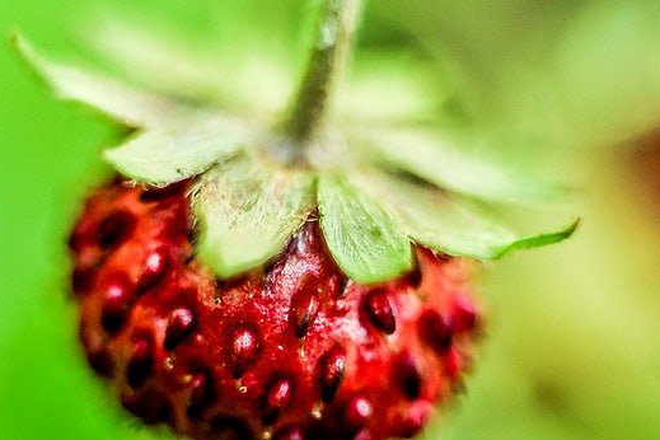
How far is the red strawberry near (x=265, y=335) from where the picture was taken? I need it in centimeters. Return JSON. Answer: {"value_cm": 5}
